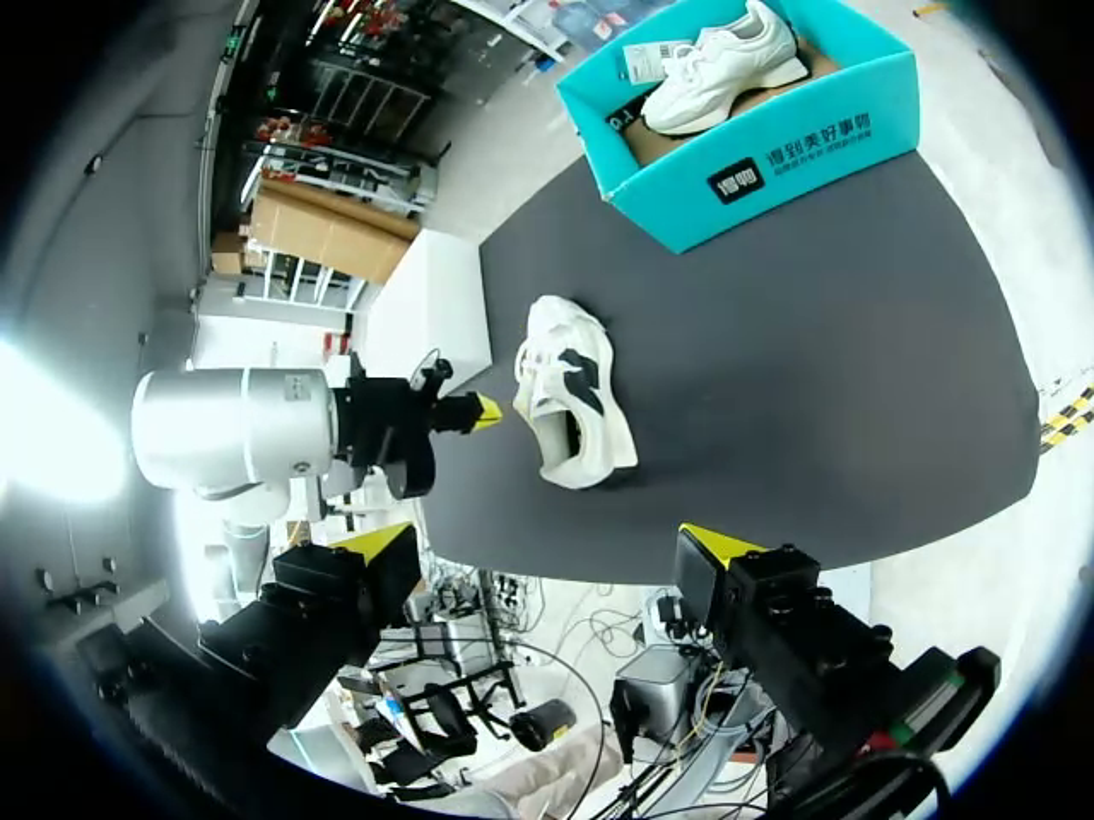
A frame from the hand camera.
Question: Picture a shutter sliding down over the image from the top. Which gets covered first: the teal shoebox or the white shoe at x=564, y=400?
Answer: The teal shoebox

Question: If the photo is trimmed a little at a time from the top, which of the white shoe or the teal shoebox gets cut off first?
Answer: The teal shoebox

